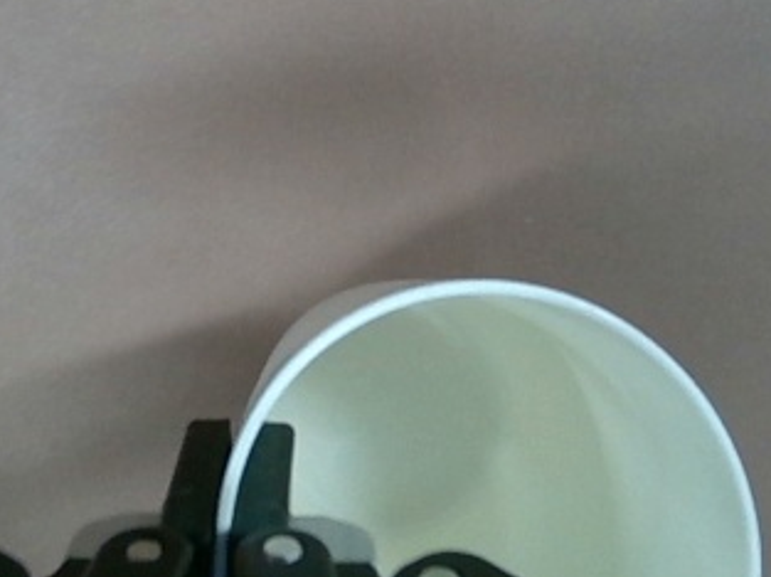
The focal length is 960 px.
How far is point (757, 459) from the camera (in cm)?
25.9
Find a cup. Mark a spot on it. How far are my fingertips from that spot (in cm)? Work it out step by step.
Where the fingertips would meet: pixel (236, 512), depth ≈ 16.4 cm
Cup: pixel (498, 422), depth ≈ 20.9 cm
Forward = object depth - fingertip depth = 20.9 - 16.4 = 4.5 cm
Right of the fingertips ≈ 5.5 cm
Down from the fingertips ≈ -0.3 cm
Distance = sqrt(forward^2 + right^2 + down^2) = sqrt(4.5^2 + 5.5^2 + (-0.3)^2) = 7.1 cm
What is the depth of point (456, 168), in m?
0.25
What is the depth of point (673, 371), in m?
0.15
